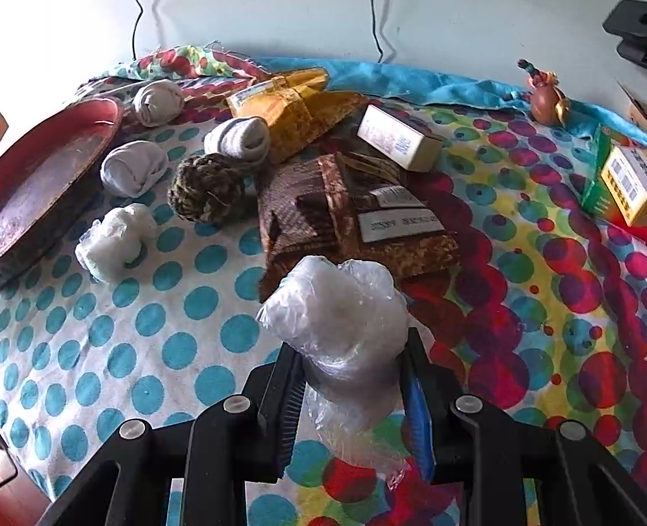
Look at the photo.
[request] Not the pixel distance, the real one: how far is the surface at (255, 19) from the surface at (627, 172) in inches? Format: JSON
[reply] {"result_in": 17.7}
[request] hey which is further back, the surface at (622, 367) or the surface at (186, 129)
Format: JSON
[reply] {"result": "surface at (186, 129)"}
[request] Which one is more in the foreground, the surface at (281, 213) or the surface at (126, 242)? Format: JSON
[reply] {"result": "surface at (281, 213)"}
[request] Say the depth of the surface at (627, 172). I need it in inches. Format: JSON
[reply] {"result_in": 6.8}
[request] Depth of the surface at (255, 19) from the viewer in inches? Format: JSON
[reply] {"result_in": 15.0}
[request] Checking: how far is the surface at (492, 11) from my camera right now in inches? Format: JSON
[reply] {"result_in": 10.6}
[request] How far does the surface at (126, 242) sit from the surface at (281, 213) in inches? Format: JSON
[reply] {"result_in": 5.1}
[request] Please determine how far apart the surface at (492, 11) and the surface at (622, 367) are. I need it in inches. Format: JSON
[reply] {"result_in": 13.8}
